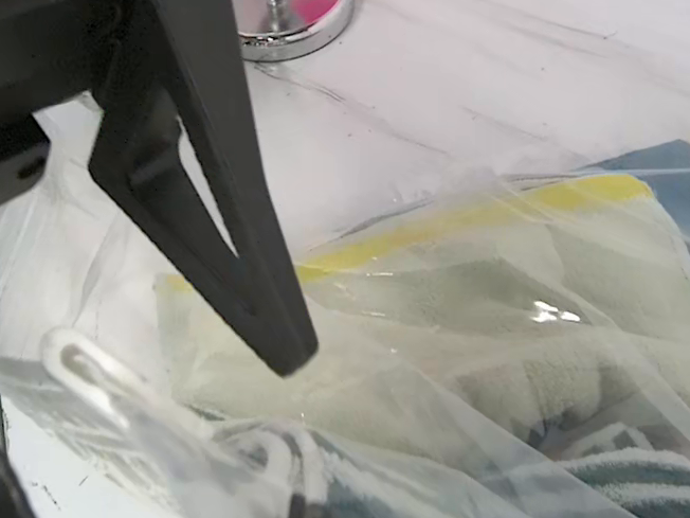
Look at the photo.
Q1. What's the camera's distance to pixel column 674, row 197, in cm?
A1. 53.3cm.

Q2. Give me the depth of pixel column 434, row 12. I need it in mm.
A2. 669mm.

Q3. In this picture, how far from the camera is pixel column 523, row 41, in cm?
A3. 63.8cm.

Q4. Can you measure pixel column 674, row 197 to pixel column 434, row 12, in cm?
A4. 26.9cm.

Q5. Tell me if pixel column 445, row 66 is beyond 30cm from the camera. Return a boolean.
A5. True

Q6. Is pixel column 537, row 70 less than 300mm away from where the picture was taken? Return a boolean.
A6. False

